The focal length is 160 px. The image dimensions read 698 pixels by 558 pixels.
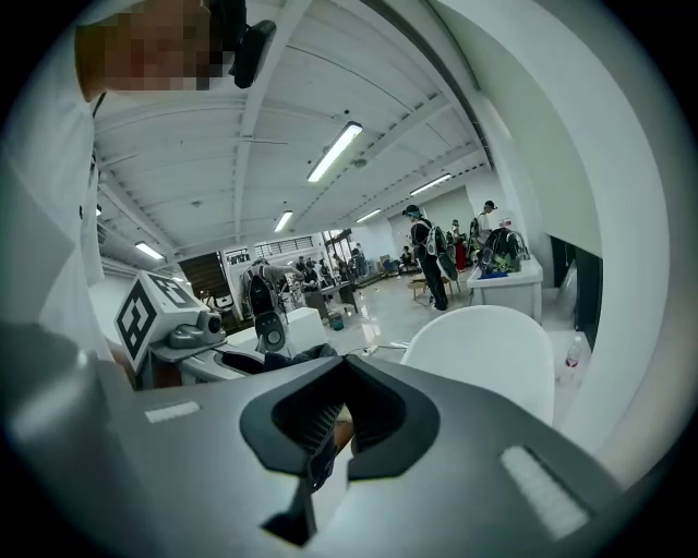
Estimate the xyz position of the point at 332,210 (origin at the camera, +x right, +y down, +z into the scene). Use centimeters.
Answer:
(-41.7, -181.1, 437.0)

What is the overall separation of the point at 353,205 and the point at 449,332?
4230 millimetres

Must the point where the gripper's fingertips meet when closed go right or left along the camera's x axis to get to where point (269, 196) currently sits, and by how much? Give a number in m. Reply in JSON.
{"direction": "left", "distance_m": 1.551}

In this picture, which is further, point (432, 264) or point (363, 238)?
point (363, 238)

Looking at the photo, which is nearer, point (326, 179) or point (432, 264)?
point (432, 264)

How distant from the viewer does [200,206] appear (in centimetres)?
221.0

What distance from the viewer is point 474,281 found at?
3.060 feet

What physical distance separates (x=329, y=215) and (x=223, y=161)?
301.9 centimetres

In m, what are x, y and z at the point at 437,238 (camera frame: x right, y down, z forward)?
(1.299, -0.539, 2.136)

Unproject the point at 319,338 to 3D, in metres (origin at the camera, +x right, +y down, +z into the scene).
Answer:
(-0.458, 1.025, 2.552)

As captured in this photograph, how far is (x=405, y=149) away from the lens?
2.52 metres

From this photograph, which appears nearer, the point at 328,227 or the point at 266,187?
the point at 266,187

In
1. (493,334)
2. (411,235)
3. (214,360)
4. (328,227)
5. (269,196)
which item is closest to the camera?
(214,360)

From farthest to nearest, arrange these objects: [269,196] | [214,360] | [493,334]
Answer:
1. [269,196]
2. [493,334]
3. [214,360]

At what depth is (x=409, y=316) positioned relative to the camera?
2.57 m

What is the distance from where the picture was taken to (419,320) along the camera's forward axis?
7.666ft

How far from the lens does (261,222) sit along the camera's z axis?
397.7cm

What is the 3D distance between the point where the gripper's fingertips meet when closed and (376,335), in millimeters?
2436

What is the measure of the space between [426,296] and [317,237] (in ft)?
10.57

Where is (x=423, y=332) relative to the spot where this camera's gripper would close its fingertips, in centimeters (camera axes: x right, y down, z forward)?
(45.3, 28.1, 76.7)

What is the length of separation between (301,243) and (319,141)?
9.698 feet

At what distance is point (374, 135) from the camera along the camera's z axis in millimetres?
2009

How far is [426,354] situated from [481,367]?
32.8 cm

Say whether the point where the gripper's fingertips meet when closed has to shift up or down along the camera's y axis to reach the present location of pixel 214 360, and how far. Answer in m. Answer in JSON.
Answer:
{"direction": "down", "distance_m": 0.025}

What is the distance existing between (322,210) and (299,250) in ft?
4.19

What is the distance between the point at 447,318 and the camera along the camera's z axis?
34.51 inches

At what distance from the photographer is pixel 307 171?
8.343ft
